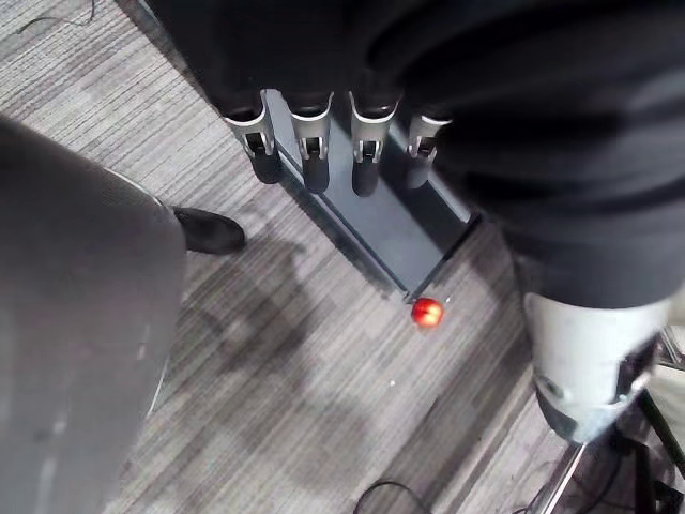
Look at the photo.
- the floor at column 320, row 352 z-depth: 0.66 meters
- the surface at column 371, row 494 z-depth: 0.69 meters
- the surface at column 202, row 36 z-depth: 0.07 meters
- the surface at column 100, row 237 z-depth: 0.14 meters
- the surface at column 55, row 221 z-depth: 0.13 meters
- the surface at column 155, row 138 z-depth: 0.56 meters
